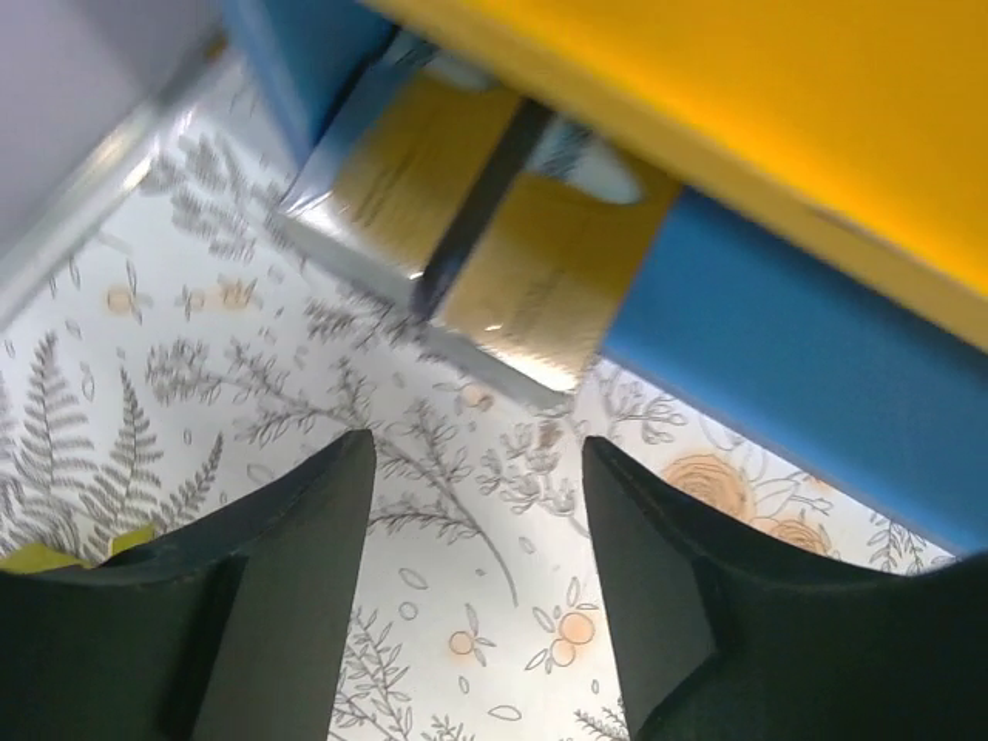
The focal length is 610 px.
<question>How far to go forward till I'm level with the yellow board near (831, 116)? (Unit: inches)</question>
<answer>0.4 in</answer>
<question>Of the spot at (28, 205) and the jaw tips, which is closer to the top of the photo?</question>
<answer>the spot at (28, 205)</answer>
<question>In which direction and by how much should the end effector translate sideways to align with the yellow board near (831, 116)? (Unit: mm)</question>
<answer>right 56 mm</answer>
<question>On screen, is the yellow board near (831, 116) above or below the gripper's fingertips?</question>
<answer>above</answer>
